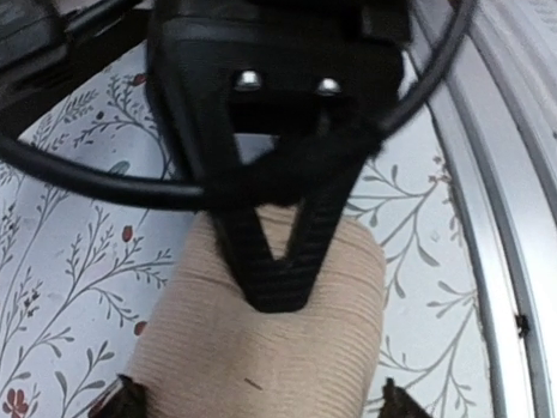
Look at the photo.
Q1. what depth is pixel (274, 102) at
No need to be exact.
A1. 0.10 m

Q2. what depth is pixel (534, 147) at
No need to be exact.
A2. 0.16 m

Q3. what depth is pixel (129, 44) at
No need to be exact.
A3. 0.24 m

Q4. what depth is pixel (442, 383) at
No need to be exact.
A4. 0.12 m

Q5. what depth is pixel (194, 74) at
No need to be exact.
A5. 0.09 m

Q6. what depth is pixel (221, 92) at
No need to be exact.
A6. 0.09 m

